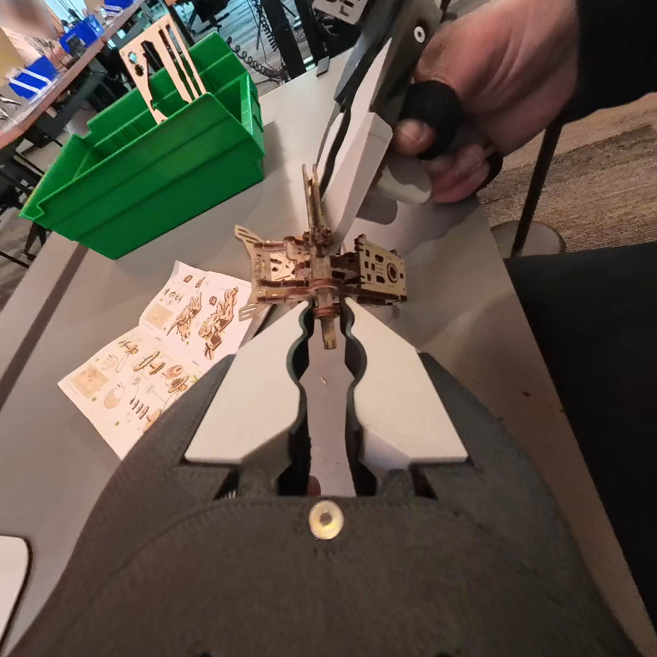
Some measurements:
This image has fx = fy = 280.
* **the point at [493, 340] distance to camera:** 7 inches
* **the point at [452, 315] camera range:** 7 inches
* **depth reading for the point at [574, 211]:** 35 inches
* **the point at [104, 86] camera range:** 88 inches
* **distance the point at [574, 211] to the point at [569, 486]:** 43 inches
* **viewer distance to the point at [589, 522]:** 5 inches
